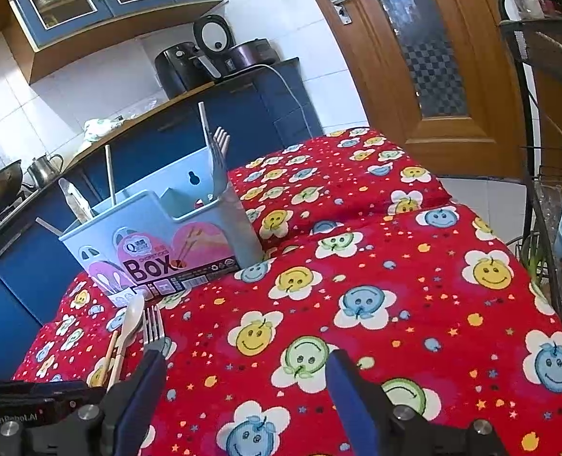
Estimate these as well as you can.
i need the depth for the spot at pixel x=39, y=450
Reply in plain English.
About 41 mm from the camera.

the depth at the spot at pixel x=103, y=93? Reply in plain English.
It's roughly 1150 mm from the lens.

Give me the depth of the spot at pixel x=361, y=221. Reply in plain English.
It's roughly 287 mm from the lens.

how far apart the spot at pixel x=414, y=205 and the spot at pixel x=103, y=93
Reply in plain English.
The distance is about 1466 mm.

